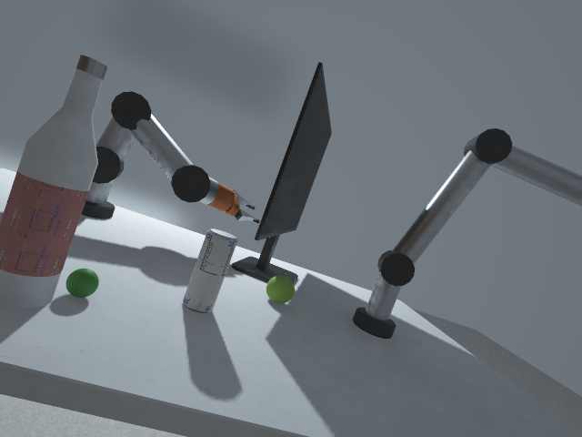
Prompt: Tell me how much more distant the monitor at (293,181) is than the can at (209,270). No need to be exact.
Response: 315 mm

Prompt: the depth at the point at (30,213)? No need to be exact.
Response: 411 mm

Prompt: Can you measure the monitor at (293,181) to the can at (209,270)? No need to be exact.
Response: 386 mm

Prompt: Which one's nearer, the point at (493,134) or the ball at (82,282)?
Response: the ball at (82,282)

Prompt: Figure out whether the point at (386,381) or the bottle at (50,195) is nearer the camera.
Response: the bottle at (50,195)

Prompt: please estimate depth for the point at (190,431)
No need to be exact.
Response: 364 mm

